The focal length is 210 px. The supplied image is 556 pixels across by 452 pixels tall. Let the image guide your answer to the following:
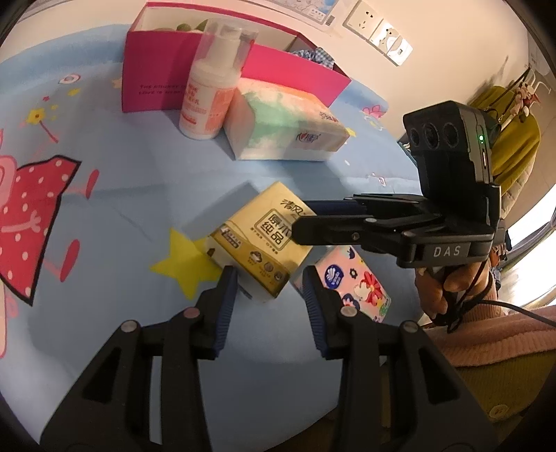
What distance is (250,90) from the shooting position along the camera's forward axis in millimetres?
170

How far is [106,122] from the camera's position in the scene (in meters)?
0.152

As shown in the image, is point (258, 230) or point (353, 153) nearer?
point (258, 230)

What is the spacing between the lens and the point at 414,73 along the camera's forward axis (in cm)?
45.3

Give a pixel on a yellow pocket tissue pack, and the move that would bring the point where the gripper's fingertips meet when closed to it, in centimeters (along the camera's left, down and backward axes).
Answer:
[257, 243], offset (0.7, -2.0, 0.6)

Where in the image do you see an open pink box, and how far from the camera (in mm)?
(153, 80), 154 mm

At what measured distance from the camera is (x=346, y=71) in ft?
1.411

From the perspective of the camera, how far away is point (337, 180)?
0.812ft

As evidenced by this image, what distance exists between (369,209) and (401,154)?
0.401 m

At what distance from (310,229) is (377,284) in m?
0.083

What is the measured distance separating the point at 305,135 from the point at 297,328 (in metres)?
0.168

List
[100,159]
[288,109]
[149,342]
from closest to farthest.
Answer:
[149,342]
[100,159]
[288,109]

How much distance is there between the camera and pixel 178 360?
5.1 cm

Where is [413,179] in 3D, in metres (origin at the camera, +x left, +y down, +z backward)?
(-0.319, -0.087, -0.391)

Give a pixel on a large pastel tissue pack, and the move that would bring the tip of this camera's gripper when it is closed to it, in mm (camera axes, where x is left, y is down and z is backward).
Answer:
(288, 129), offset (-18, -113, -45)

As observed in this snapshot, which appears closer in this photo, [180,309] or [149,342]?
[149,342]

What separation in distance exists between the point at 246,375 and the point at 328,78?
32.1 cm

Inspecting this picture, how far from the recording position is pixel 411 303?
0.199 m

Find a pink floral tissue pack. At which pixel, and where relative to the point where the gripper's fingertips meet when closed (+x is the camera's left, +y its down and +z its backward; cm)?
(351, 285), offset (-6.0, 1.3, -1.1)

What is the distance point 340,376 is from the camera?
0.126 m

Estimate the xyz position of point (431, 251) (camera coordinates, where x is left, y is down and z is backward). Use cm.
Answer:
(-8.3, 1.7, -8.5)

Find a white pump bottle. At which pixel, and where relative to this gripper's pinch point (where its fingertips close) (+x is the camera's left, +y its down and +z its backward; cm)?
[209,97], offset (5.0, -13.6, -2.3)
